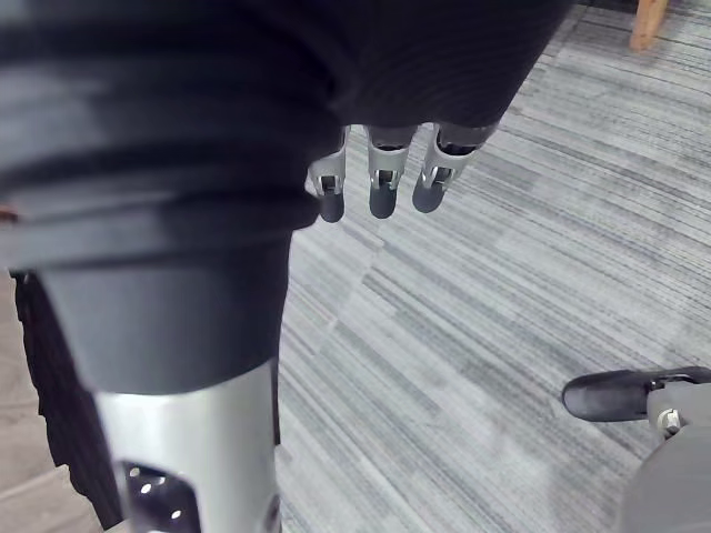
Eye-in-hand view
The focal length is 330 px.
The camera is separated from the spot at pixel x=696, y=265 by 46.2 cm.
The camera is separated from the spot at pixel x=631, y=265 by 49.8 cm.
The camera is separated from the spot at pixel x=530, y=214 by 57.0 cm.
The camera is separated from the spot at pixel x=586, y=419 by 49.8 cm.
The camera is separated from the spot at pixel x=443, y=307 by 62.1 cm.
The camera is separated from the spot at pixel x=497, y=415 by 55.5 cm.
